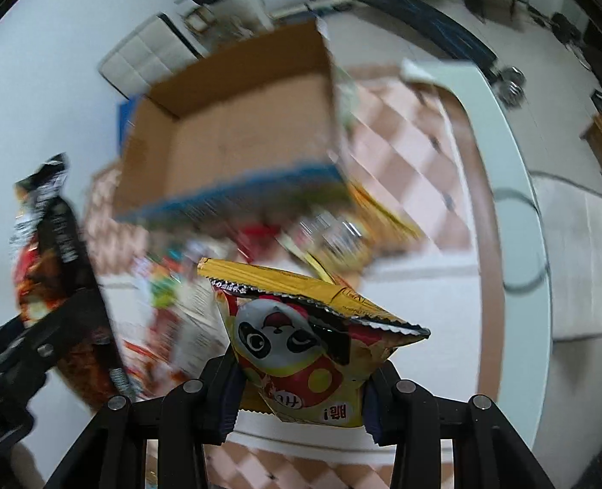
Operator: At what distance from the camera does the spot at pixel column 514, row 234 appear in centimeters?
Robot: 26.2
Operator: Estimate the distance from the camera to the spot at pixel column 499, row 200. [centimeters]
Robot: 27.5
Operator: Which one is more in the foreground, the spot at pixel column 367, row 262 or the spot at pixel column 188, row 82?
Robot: spot at pixel column 367, row 262
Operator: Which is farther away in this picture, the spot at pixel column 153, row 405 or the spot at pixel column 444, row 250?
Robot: spot at pixel column 444, row 250
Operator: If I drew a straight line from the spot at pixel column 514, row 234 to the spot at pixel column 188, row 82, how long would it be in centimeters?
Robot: 55.5
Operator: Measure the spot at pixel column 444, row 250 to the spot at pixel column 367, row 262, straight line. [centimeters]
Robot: 9.9
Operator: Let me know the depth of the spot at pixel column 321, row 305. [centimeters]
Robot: 7.3
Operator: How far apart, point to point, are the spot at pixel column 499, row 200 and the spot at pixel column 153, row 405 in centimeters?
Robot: 39.1
